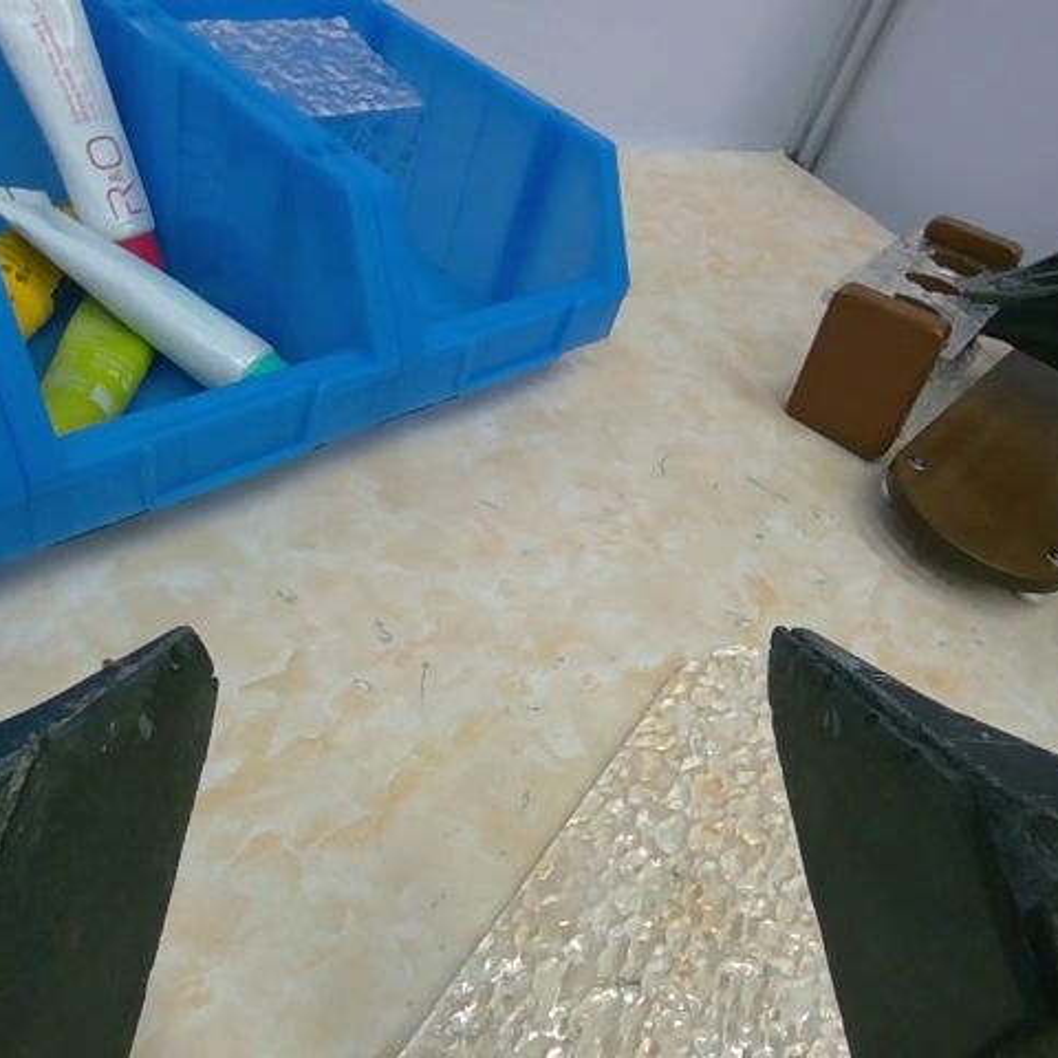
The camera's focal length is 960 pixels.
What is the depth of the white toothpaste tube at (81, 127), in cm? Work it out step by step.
Real size ~ 3.2 cm
Edge pixels: (50, 142), (116, 112)
Size in pixels = sqrt((116 - 50)**2 + (142 - 112)**2) = 72 px
Depth = focal length * real size / size in pixels = 960 * 3.2 / 72 = 42.7 cm
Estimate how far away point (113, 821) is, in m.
0.110
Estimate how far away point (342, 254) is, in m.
0.366
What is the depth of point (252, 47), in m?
0.449
